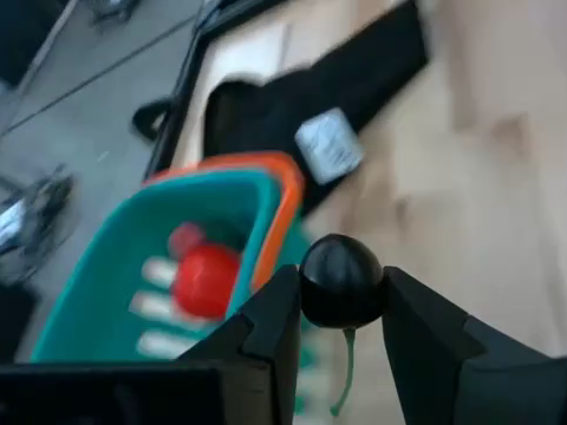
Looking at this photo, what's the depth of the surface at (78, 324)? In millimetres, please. 261
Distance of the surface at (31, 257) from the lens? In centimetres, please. 259.9
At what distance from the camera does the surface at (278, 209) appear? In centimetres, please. 19.6
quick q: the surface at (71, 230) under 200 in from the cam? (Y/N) Y
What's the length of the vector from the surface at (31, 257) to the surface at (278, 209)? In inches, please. 115.5
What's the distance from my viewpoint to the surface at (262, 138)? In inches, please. 13.2
